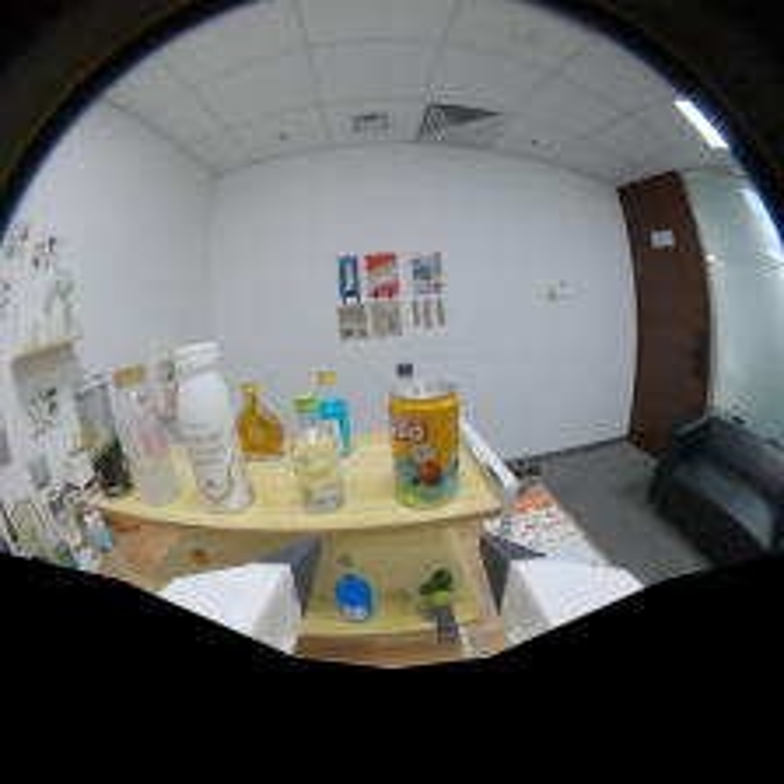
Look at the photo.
Operator: Width of the yellow can please. Use inches. Tell me briefly.
Robot: Roughly 1.9 inches.
Operator: I want to know how far the yellow can is from the camera. Use inches. Answer in a sentence.
Robot: The yellow can sits about 8.6 inches away.
Operator: Calculate the distance from the cart @ (281, 519) to the yellow can @ (425, 446). Use inches. Tell me briefly.
Robot: 5.3 inches or so.
Operator: Along its longest axis, how long is the yellow can? Use inches. Answer in a sentence.
Robot: It's about 3.9 inches long.
